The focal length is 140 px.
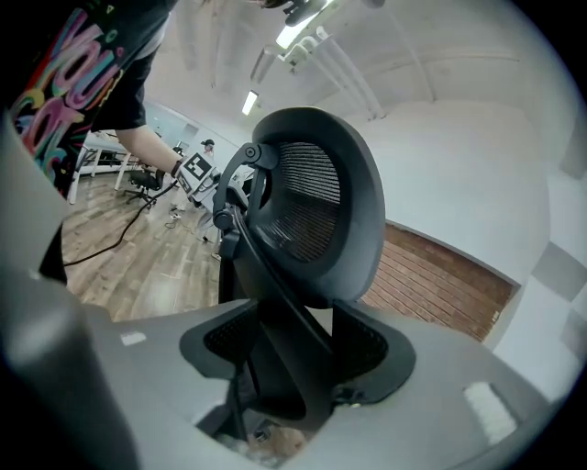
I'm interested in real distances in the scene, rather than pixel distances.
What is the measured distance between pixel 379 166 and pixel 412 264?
0.93 meters

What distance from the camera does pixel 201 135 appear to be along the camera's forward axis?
3.36 meters

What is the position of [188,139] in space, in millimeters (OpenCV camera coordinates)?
(-3546, -3094, 3423)

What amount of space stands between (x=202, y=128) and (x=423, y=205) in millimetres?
5503

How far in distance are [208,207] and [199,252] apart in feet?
5.45

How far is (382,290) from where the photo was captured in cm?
89.3

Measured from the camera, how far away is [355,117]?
1639mm

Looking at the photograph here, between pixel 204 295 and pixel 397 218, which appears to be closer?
pixel 397 218

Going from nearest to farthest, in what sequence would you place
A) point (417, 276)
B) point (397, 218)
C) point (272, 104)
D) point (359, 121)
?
point (417, 276) → point (397, 218) → point (359, 121) → point (272, 104)

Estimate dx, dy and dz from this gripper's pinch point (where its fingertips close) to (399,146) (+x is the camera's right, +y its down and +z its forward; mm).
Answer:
(998, -866, 903)

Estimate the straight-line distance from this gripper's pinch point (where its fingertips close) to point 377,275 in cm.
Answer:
112.2

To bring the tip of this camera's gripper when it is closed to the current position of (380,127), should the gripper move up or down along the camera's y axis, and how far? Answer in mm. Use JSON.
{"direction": "up", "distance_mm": 1277}

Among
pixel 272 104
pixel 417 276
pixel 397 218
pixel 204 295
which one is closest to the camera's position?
pixel 417 276

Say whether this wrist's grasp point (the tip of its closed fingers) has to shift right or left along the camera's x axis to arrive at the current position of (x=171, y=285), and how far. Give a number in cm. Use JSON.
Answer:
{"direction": "left", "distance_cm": 112.3}

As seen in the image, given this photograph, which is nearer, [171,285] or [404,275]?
[404,275]

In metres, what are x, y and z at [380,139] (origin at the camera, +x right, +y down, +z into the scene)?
(0.927, -1.013, 1.206)

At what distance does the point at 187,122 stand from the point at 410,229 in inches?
238.38

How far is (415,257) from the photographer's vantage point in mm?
785

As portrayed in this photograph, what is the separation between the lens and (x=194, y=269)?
1296 millimetres

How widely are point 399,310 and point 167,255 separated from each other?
2.23m

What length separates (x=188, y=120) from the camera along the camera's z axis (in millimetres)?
3085

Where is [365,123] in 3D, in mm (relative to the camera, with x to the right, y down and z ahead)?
(931, -1434, 1441)

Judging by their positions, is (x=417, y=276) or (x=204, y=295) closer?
(x=417, y=276)

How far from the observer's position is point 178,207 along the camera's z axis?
2.34 metres

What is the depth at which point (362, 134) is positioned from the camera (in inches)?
56.20

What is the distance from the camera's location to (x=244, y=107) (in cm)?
258.1

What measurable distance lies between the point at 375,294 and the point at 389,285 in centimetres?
12.8
